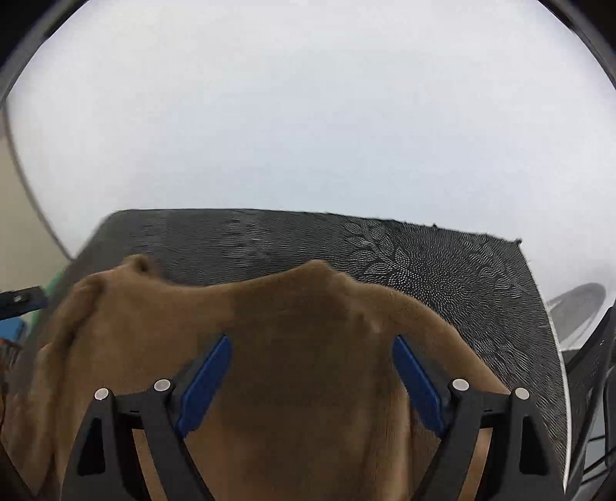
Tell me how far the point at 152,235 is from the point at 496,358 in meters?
0.492

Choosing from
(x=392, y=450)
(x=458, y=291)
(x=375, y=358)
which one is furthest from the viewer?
(x=458, y=291)

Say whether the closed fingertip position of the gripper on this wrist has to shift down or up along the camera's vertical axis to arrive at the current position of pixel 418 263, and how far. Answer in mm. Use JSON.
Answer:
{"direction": "up", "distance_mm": 45}

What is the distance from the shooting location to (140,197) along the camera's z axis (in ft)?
1.299

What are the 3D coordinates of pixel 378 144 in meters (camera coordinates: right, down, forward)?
(0.093, -0.170, 0.279)

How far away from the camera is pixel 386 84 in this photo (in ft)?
0.702

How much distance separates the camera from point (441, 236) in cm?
30.1

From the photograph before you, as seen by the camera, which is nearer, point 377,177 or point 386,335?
point 386,335

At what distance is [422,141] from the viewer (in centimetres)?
26.1

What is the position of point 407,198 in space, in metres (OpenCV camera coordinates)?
(0.149, -0.109, 0.329)

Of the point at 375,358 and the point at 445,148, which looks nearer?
the point at 375,358

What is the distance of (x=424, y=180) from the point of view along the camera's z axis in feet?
0.991

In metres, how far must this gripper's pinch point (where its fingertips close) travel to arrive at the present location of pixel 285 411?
0.075

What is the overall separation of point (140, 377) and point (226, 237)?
0.206 m

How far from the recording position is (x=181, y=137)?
0.988 feet

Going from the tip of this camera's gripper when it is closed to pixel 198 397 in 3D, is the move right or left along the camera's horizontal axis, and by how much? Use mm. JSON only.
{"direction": "left", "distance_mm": 42}

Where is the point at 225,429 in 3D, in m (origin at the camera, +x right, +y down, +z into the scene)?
(-0.065, 0.122, 0.144)

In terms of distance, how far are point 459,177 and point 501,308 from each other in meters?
0.198

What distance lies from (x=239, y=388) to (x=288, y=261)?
150 millimetres

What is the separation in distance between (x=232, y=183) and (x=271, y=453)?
37.0 cm

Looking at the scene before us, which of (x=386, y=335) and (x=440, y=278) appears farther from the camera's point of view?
(x=440, y=278)

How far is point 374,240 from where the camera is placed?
295 millimetres

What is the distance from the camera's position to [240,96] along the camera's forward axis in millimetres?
250

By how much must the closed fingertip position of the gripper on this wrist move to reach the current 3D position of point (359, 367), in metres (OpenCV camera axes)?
(0.037, 0.039, 0.039)

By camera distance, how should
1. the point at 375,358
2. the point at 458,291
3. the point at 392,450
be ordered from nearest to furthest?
the point at 392,450
the point at 375,358
the point at 458,291

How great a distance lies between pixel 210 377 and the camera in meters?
0.084

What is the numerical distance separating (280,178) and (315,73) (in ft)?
0.553
